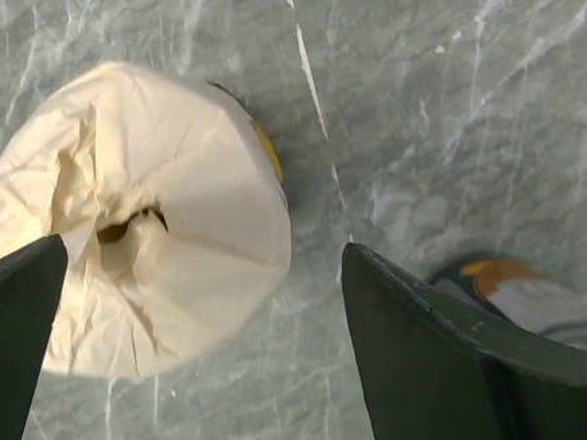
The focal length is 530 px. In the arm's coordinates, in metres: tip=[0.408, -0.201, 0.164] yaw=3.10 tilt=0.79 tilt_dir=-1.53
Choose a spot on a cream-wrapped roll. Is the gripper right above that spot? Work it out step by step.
Cream-wrapped roll: at (137, 164)
Going straight down, the gripper lands at: (213, 229)
Offset right in the picture: about -0.027 m
Offset up in the picture: about 0.022 m
Picture right, in the arm's axes = (cos(yaw), sin(yaw)) = (cos(3.10), sin(3.10)) = (-0.999, 0.042)
Picture up, in the arm's axes = (-sin(yaw), cos(yaw)) = (-0.042, -0.999)
Move = offset right * picture right + offset up * picture up = -0.027 * (-0.999, 0.042) + 0.022 * (-0.042, -0.999) = (0.026, -0.023) m
New position = tip + move = (0.408, -0.201) + (0.026, -0.023) = (0.434, -0.224) m
Distance to move = sqrt(0.026^2 + (-0.023)^2) = 0.035 m
Lined up (within 0.02 m)? 0.035 >= 0.02, so no
